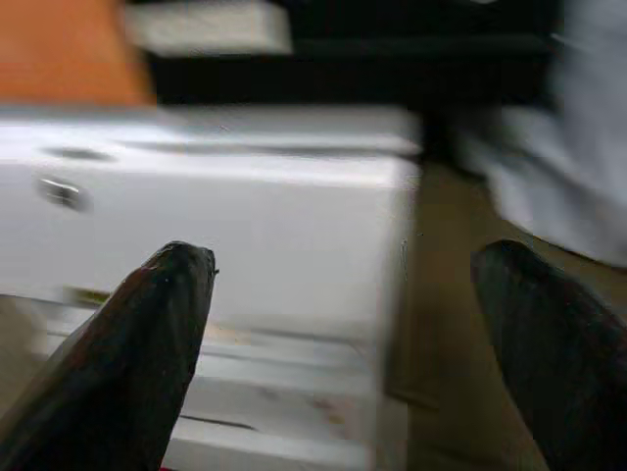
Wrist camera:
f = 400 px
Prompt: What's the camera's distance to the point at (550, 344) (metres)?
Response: 0.069 m

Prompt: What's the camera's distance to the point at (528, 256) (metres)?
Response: 0.082 m

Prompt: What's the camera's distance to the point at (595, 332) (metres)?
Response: 0.061 m

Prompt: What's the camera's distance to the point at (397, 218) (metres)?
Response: 0.224 m

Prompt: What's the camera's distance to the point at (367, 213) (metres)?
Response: 0.226 m

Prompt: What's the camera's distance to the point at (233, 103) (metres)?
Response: 0.216 m

